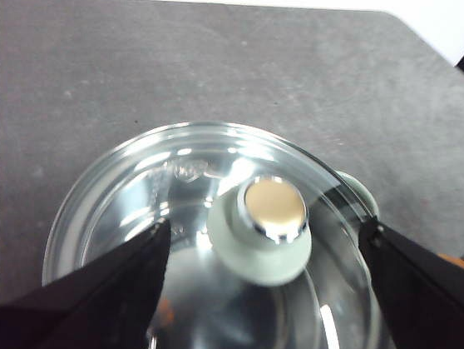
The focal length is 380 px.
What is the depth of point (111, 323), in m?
0.091
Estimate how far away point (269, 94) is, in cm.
61.5
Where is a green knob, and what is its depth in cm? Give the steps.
Location: (264, 224)
Edge pixels: (238, 185), (287, 283)
Size in pixels = √((287 - 238)² + (283 - 185)²) = 110 px
True size ≈ 6.5 cm
Distance = focal length · true size / size in pixels = 380 · 6.5 / 110 = 22.5 cm
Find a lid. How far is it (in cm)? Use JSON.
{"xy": [160, 211], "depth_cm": 30.5}
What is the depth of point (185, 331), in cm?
31.9
